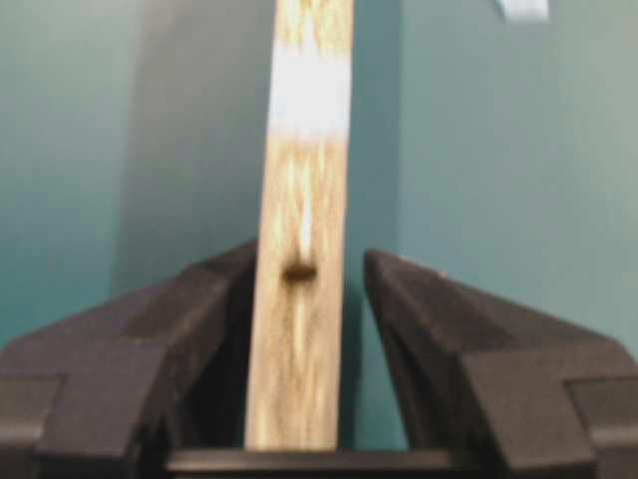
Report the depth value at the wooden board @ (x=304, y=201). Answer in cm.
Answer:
11.8
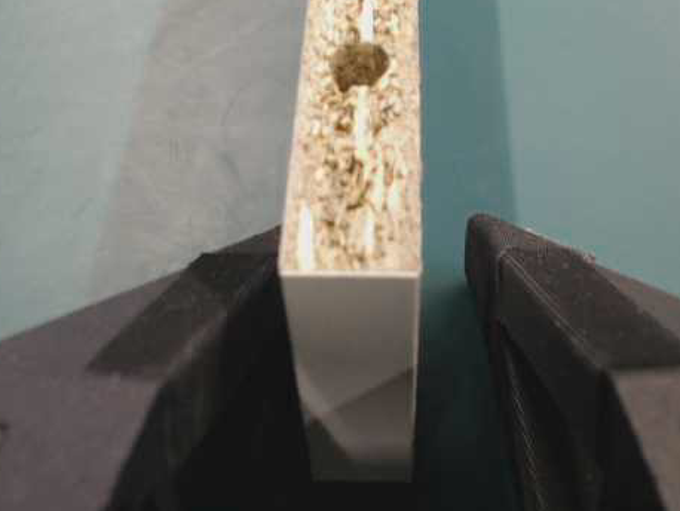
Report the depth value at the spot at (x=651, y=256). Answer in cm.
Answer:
15.7
